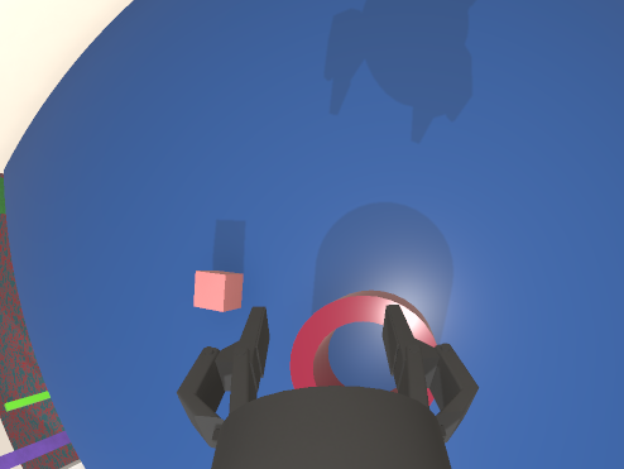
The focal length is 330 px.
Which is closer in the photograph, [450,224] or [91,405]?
[450,224]

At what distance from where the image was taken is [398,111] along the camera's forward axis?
275mm

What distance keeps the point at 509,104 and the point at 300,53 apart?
0.214 meters

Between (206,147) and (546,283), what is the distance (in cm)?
35.5

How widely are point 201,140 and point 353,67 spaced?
0.578 ft

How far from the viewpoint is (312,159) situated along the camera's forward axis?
294 mm

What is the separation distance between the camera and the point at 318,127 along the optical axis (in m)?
0.295

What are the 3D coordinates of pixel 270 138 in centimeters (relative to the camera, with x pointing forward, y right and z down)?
(30.9, -4.0, -9.4)

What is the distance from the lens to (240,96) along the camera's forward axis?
1.065 feet

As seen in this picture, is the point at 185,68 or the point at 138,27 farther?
the point at 138,27

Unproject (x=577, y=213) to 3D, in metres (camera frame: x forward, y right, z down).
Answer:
(0.221, 0.234, -0.025)

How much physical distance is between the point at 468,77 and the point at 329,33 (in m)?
0.150

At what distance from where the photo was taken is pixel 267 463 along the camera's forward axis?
0.211 feet

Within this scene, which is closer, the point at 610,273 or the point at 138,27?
the point at 610,273

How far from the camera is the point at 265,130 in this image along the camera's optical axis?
0.311 meters

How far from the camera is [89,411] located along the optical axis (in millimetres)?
367

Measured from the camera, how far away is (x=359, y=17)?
295mm
